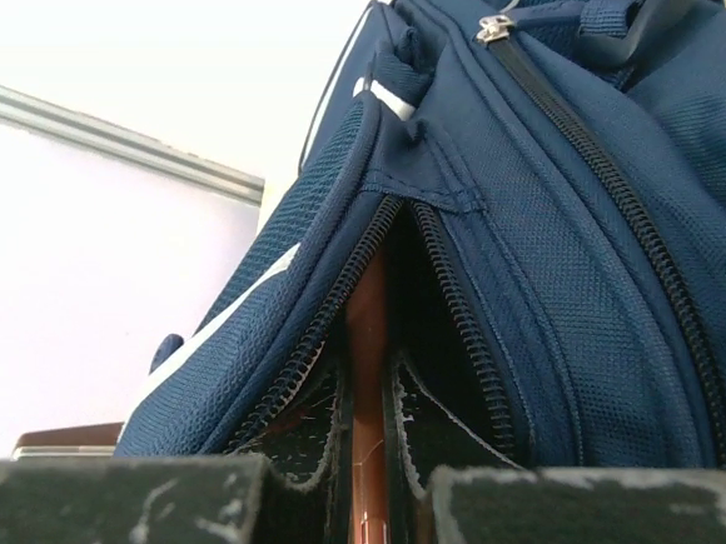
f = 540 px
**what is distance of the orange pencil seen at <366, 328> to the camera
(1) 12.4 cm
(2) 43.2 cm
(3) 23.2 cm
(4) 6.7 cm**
(1)

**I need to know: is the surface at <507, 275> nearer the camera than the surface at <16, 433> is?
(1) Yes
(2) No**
(1)

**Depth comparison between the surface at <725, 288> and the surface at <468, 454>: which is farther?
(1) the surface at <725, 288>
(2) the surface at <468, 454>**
(1)

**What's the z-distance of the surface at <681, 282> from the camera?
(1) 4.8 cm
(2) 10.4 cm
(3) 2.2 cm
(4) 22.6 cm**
(2)

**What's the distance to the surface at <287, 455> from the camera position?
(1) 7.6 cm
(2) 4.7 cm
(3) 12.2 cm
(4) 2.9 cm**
(1)

